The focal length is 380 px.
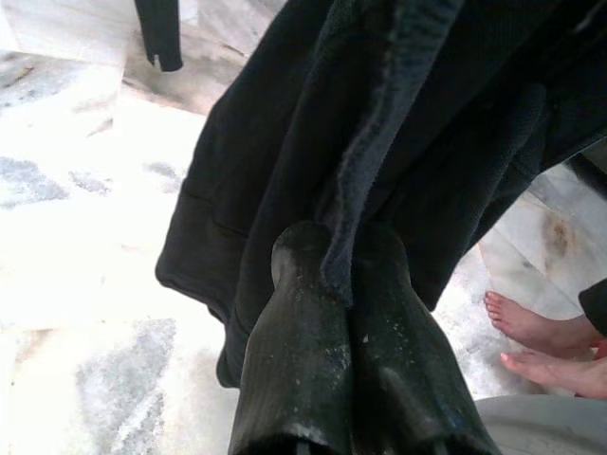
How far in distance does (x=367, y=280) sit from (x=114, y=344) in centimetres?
71.8

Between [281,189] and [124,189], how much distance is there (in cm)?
79.4

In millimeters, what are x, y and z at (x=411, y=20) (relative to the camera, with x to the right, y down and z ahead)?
(19, -40, 72)

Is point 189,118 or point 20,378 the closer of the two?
point 20,378

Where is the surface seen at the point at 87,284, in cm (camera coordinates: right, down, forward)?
(-40.7, 10.4, 69.5)

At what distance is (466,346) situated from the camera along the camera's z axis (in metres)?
0.879

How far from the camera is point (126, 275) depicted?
723mm

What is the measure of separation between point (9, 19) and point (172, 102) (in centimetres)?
44.4

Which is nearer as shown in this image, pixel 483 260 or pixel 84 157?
pixel 84 157

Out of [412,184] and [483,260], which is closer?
[412,184]

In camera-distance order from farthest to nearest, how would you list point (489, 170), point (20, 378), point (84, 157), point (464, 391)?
point (84, 157)
point (20, 378)
point (489, 170)
point (464, 391)

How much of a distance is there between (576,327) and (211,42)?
1.196 m

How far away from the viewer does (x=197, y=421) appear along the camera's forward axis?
2.106ft

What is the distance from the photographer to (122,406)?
0.631 m

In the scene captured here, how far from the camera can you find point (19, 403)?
1.935 ft

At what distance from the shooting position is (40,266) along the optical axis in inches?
27.02

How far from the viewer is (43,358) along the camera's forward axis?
62.4cm

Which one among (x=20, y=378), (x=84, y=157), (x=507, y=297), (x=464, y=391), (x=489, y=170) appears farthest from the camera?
(x=507, y=297)

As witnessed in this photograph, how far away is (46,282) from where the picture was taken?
26.68 inches

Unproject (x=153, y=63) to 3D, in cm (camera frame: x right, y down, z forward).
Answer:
(-40.2, -43.0, 97.7)

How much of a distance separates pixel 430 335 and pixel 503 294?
105.4 cm

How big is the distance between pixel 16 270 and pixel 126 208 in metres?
0.219

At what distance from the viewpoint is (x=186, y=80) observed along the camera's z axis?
99.9 cm
